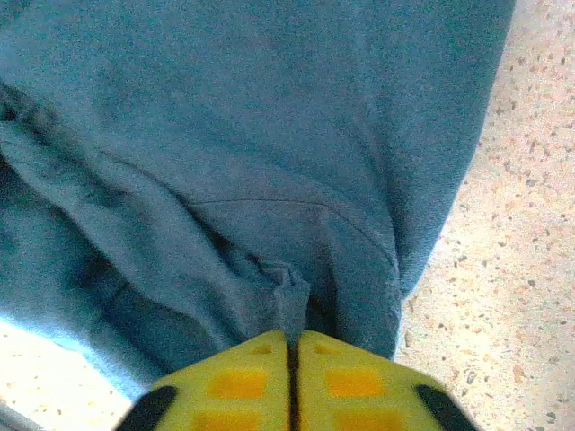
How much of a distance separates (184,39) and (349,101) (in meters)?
0.09

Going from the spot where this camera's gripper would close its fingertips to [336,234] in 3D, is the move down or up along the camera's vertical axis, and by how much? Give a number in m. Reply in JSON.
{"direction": "up", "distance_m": 0.028}

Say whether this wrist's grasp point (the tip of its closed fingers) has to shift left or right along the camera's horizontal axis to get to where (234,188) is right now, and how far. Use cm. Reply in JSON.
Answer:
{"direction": "left", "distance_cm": 2.4}

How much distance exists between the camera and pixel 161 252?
0.15 m

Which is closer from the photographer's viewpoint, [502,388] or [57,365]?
[502,388]

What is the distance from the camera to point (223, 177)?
151mm

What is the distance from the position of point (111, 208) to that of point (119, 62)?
7.8 cm

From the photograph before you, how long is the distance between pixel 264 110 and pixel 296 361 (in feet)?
0.38

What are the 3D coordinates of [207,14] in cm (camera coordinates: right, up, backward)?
(-4.0, 10.1, -17.2)

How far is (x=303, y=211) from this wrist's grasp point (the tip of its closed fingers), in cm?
6.3

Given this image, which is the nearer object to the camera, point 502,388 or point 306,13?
point 502,388

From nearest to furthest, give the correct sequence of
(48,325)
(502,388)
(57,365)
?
(502,388) → (48,325) → (57,365)

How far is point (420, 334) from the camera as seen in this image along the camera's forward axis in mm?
144

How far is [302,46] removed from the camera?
162mm

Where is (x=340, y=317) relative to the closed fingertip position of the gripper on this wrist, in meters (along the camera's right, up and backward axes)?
(0.018, -0.002, -0.039)

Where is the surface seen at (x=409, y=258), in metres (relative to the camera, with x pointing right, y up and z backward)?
(0.048, -0.016, -0.141)

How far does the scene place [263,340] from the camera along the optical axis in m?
0.08

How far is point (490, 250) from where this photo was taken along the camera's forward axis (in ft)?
0.46

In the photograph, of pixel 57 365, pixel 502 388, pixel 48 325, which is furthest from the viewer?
pixel 57 365

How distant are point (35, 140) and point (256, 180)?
12.3cm

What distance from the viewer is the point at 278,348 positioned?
7.9 cm

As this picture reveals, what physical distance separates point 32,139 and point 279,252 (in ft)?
0.47

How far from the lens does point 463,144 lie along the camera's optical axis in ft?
0.45

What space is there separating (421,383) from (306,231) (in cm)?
8.5

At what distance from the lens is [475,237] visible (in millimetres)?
143

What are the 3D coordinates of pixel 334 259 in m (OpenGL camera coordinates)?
(0.018, -0.016, -0.136)
